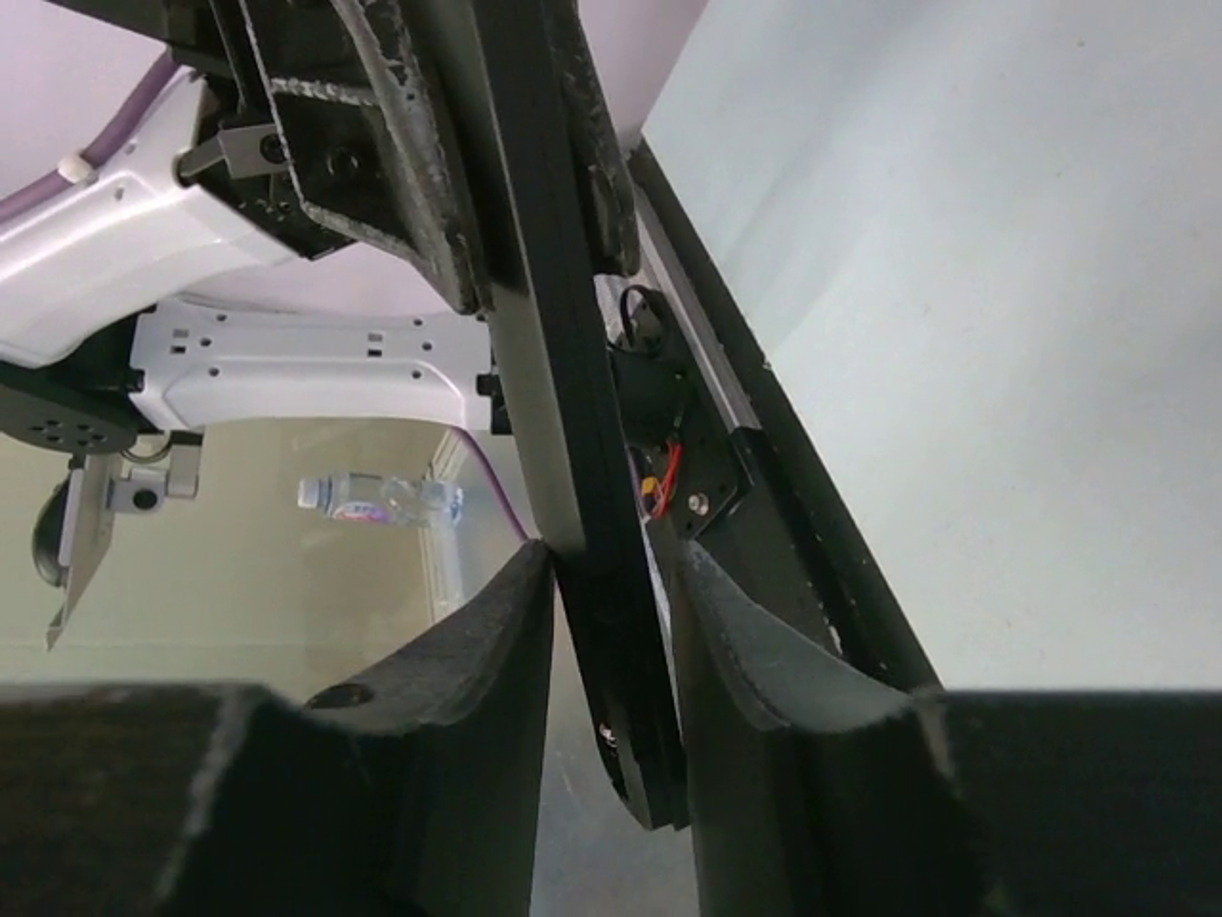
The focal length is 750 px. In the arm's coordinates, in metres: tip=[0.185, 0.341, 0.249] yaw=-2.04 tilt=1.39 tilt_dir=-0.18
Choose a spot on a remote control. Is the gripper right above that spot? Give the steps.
Remote control: at (564, 381)
Spot straight below the gripper: (1163, 623)
Gap right in the image ≈ 0.042 m (measured parallel to the ground, though from here the point appears left of the landing spot)
Gap up in the image ≈ 0.011 m
Image right, in the arm's axes = (cos(yaw), sin(yaw)) = (cos(-2.04), sin(-2.04)) = (-0.452, -0.892)
Image up, in the arm's axes = (-sin(yaw), cos(yaw)) = (0.892, -0.452)
Move = gap right × image right + gap up × image up = 0.042 × (-0.452, -0.892) + 0.011 × (0.892, -0.452) = (-0.009, -0.042) m
New position = tip + move = (0.185, 0.341) + (-0.009, -0.042) = (0.176, 0.299) m
Distance to move = √((-0.009)² + (-0.042)²) = 0.043 m
Lined up (within 0.02 m)? 0.043 ≥ 0.02, so no
